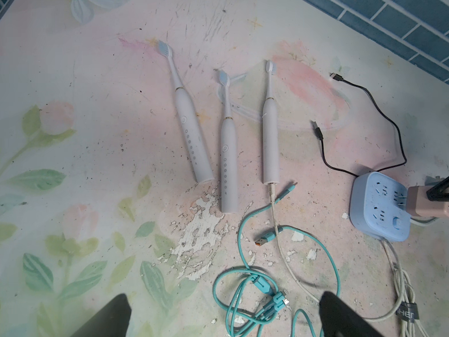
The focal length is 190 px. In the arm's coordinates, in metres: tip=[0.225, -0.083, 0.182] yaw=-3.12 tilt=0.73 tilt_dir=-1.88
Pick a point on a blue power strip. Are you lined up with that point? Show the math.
Blue power strip: pixel (379, 217)
Going straight down, the gripper lands at: (187, 255)
Error right in the picture ~ 0.299 m
Error up in the picture ~ 0.050 m
Picture right, in the arm's axes = (cos(yaw), sin(yaw)) = (cos(-3.12), sin(-3.12)) = (-1.000, -0.022)
Picture up, in the arm's axes = (-sin(yaw), cos(yaw)) = (0.022, -1.000)
Move = error right * picture right + error up * picture up = 0.299 * (-1.000, -0.022) + 0.050 * (0.022, -1.000) = (-0.298, -0.057) m
Goal = tip + move = (0.225, -0.083) + (-0.298, -0.057) = (-0.073, -0.140) m
Length of the move = sqrt((-0.298)**2 + (-0.057)**2) = 0.303 m
Lined up (within 0.02 m)? 0.303 >= 0.02, so no
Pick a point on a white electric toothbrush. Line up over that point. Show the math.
White electric toothbrush: pixel (269, 118)
Going straight down, the gripper lands at: (187, 255)
Error right in the picture ~ 0.118 m
Error up in the picture ~ 0.192 m
Picture right, in the arm's axes = (cos(yaw), sin(yaw)) = (cos(-3.12), sin(-3.12)) = (-1.000, -0.022)
Picture up, in the arm's axes = (-sin(yaw), cos(yaw)) = (0.022, -1.000)
Move = error right * picture right + error up * picture up = 0.118 * (-1.000, -0.022) + 0.192 * (0.022, -1.000) = (-0.114, -0.195) m
Goal = tip + move = (0.225, -0.083) + (-0.114, -0.195) = (0.111, -0.278) m
Length of the move = sqrt((-0.114)**2 + (-0.195)**2) = 0.226 m
Already lined up (within 0.02 m)? 0.226 >= 0.02, so no
